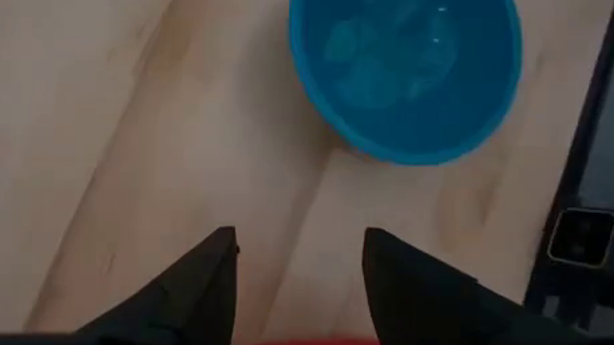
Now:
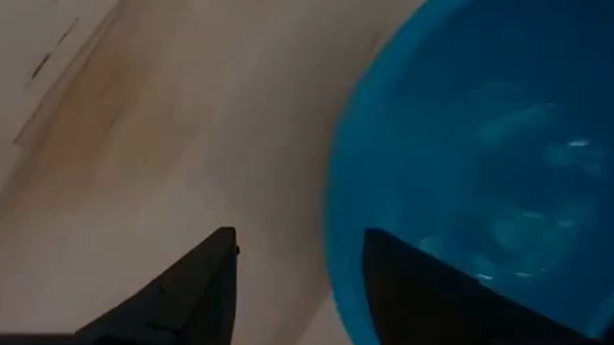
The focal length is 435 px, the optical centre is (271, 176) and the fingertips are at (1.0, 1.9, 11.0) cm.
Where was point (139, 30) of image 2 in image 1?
[190, 6]
